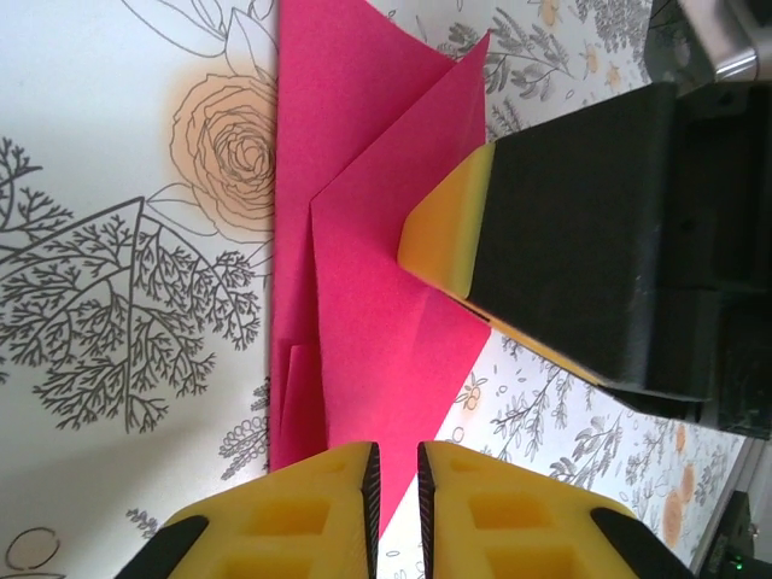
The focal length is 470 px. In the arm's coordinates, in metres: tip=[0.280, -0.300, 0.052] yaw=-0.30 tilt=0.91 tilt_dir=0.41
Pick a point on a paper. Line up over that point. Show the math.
Paper: at (401, 349)
Going straight down, the gripper lands at: (299, 434)
Offset right in the image ≈ 0.033 m
Offset up in the image ≈ 0.021 m
Image right, in the arm's axes = (cos(yaw), sin(yaw)) = (cos(-0.30), sin(-0.30)) = (0.955, -0.296)
Image up, in the arm's axes = (-sin(yaw), cos(yaw)) = (0.296, 0.955)
Move = offset right · image right + offset up · image up = 0.033 · (0.955, -0.296) + 0.021 · (0.296, 0.955) = (0.038, 0.010) m
Target = tip + move = (0.280, -0.300) + (0.038, 0.010) = (0.318, -0.290) m
Length of the move = √(0.038² + 0.010²) = 0.039 m
Already lined up (within 0.02 m)? 0.039 ≥ 0.02, so no
